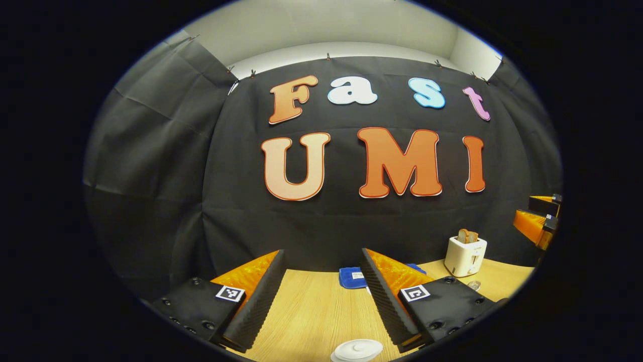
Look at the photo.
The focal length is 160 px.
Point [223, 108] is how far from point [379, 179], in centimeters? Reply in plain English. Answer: Somewhere around 92.4 centimetres.
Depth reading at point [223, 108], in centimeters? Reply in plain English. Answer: Roughly 69.8 centimetres from the viewpoint.
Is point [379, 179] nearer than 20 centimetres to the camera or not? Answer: No.
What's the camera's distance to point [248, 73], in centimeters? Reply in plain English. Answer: I'd estimate 75.9 centimetres.
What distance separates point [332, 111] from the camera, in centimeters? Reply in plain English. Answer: It's roughly 65.5 centimetres from the lens.
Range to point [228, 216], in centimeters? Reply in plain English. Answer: Estimated at 63.8 centimetres.
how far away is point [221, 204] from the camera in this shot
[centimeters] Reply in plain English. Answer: I'd say 63.6 centimetres.
